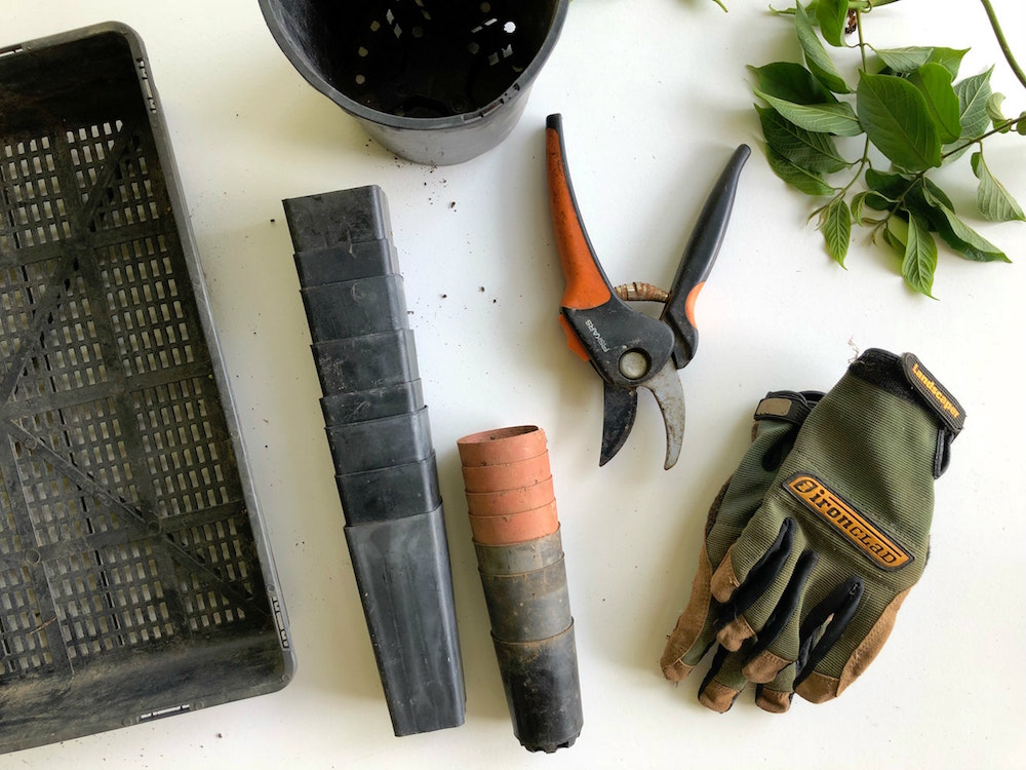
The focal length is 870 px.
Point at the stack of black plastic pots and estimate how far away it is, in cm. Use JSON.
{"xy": [382, 449], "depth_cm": 46.4}
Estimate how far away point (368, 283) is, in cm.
45.6
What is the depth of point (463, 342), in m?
0.51
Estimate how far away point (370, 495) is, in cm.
46.6
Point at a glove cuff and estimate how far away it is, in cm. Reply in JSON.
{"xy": [915, 393], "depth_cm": 47.3}
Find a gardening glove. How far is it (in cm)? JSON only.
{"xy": [836, 532], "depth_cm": 48.0}
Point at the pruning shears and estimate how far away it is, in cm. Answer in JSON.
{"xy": [629, 328], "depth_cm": 48.2}
